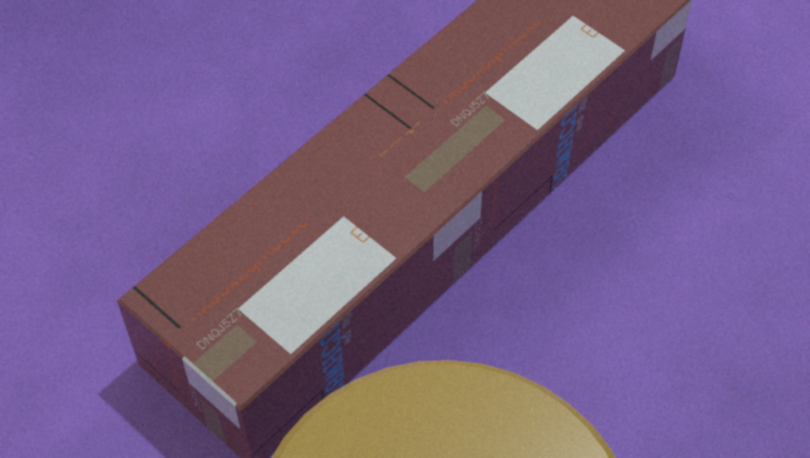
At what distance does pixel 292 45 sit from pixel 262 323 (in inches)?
5.23

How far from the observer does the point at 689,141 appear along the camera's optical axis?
0.470 meters

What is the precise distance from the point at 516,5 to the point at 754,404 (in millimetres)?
138

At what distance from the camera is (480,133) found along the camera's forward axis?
1.394ft

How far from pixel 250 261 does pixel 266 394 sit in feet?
0.126

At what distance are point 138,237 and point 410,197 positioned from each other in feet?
0.302

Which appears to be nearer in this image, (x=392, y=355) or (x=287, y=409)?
(x=287, y=409)

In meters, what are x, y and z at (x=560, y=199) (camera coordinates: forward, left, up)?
(0.458, -0.048, 0.009)

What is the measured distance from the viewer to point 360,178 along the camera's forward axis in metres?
0.416

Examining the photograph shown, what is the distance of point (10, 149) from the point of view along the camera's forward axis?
0.471m

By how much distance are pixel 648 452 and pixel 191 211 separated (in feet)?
0.511

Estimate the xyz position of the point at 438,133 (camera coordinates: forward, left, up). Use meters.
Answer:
(0.425, -0.010, 0.027)

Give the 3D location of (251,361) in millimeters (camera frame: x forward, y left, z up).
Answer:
(386, 40, -34)

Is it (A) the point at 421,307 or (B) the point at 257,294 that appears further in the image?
(A) the point at 421,307

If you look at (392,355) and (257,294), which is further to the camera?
(392,355)

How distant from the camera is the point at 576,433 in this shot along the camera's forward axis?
29.3 centimetres

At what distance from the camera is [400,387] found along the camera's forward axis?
0.299 meters

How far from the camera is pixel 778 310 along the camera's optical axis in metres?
0.437

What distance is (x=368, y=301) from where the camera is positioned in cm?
39.9

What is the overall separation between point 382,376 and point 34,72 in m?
0.235

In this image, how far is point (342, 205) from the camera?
0.412 metres
